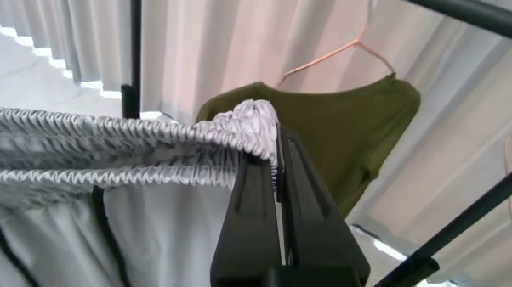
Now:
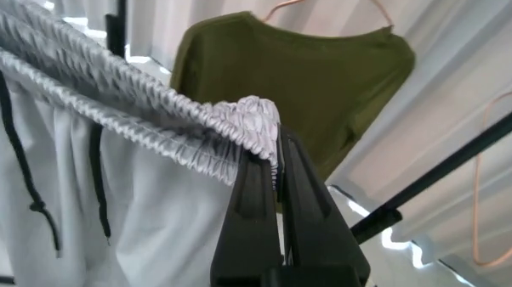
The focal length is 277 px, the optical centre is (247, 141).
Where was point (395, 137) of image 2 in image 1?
[412, 171]
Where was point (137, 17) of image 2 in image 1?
[148, 77]
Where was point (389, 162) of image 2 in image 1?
[410, 197]
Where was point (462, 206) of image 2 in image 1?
[498, 239]
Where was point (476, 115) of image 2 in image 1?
[493, 142]
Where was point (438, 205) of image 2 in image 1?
[471, 238]
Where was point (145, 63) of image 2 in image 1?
[157, 117]
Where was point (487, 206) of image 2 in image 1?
out of view
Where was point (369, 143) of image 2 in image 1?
[387, 179]
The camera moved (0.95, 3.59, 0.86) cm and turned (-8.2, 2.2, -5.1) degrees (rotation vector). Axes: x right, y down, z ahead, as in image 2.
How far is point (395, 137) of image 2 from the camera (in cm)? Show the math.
Same point in image 1: (412, 171)
Lens distortion: small
Corrected for the turn = (412, 171) rotated by (8.2, -2.2, 5.1) degrees = (395, 145)
Parallax in y = 145 - 137 = 8 px, too small to triangulate
Depth ≈ 117.3 cm
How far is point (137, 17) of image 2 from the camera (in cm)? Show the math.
Same point in image 1: (148, 77)
Lens distortion: small
Corrected for the turn = (148, 77) rotated by (8.2, -2.2, 5.1) degrees = (139, 22)
Parallax in y = 22 - 17 = 5 px, too small to triangulate
Depth ≈ 152.6 cm
